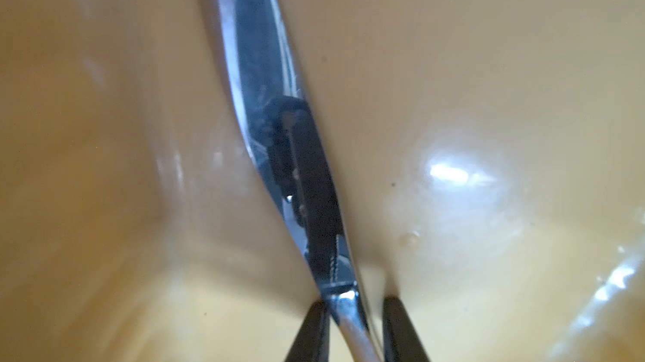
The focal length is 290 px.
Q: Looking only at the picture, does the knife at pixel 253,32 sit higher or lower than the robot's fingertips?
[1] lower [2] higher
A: [2] higher
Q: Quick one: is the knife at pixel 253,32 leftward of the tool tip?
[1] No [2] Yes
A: [2] Yes
